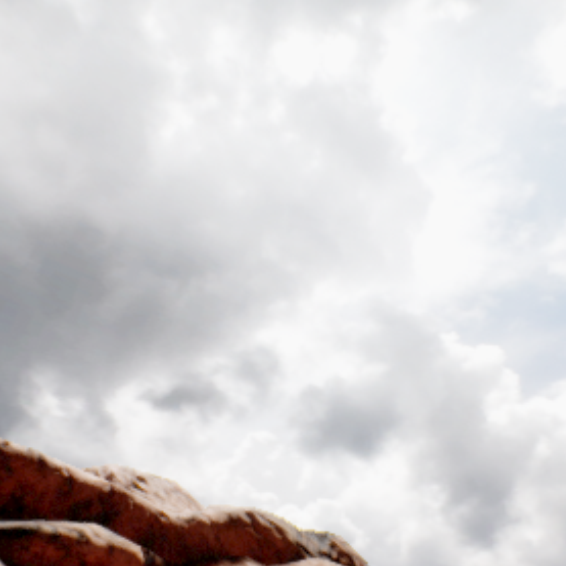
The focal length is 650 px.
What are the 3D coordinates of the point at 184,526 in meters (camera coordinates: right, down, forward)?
(-4.65, 12.01, 30.37)

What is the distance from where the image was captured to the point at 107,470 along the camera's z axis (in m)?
39.0

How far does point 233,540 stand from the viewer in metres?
31.2

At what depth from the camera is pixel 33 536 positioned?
23.5m

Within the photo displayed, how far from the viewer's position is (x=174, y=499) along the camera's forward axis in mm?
39928

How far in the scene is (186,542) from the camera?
97.1 feet

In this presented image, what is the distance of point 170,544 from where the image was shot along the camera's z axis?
29108 millimetres

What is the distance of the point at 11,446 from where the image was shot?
93.0 ft

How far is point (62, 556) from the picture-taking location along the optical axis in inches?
928

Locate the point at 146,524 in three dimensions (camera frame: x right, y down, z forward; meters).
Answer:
(-6.20, 11.34, 29.01)

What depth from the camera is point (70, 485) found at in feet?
92.9

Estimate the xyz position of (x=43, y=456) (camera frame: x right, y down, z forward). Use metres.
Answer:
(-10.47, 8.02, 28.56)
